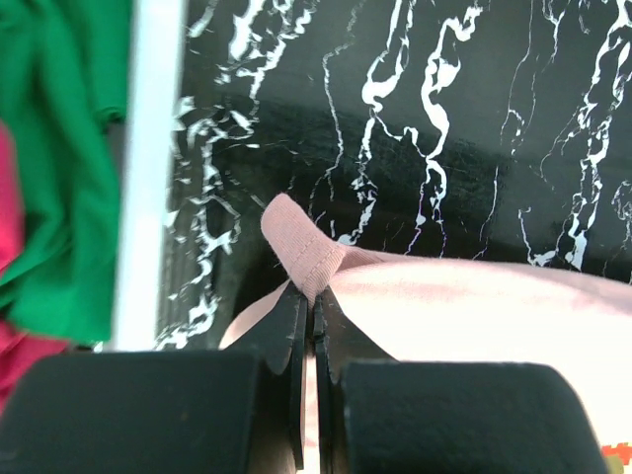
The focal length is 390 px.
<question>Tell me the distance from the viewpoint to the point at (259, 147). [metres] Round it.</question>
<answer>0.24 metres.</answer>
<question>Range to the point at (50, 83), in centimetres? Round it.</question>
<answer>17 centimetres.</answer>
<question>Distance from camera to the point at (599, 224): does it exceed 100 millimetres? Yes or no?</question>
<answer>Yes.</answer>
